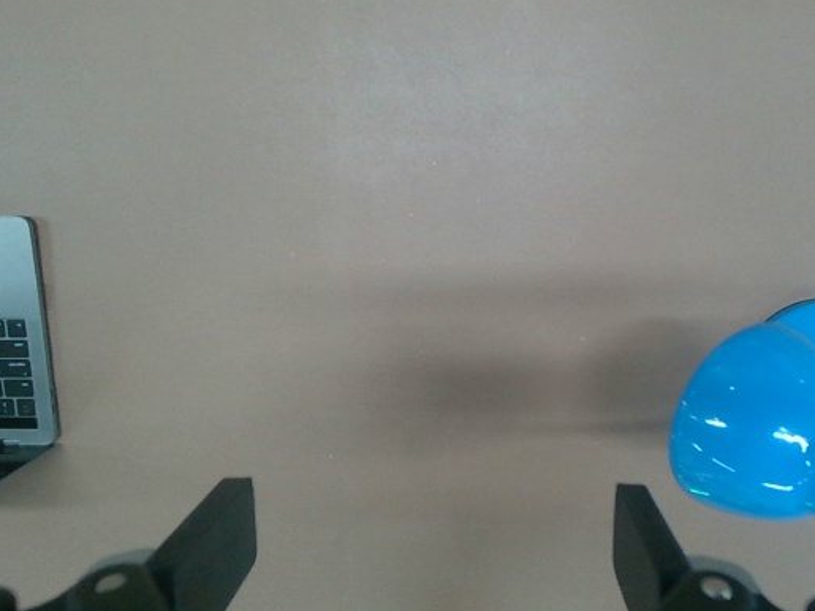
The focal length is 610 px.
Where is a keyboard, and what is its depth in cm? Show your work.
Pixel: (3, 404)
Edges: (3, 318), (3, 428)
Size in the image = 428 - 318 = 110 px
True size ≈ 10.3 cm
Distance from the camera = focal length * true size / size in the image = 610 * 10.3 / 110 = 57.1 cm
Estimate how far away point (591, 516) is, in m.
0.577
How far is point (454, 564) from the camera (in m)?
0.585
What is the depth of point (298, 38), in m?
0.513
